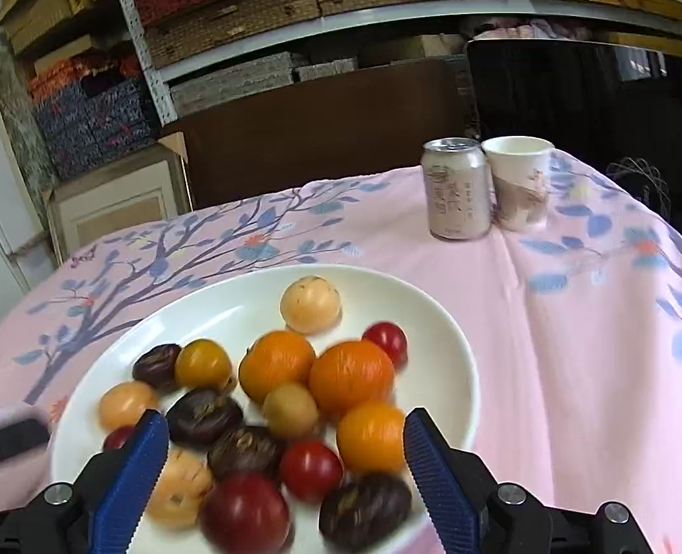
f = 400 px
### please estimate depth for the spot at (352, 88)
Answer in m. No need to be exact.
About 1.02 meters.

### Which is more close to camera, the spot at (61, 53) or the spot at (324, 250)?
The spot at (324, 250) is closer.

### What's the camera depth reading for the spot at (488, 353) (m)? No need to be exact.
Close to 0.24 meters.

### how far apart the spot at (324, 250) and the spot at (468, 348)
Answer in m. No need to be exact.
My estimate is 0.23 meters.

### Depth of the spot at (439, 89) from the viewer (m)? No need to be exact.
It's about 0.99 meters away.

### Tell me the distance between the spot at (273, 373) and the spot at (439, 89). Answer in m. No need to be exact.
They're about 1.02 meters apart.

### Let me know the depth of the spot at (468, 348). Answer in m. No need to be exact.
Roughly 0.20 meters.

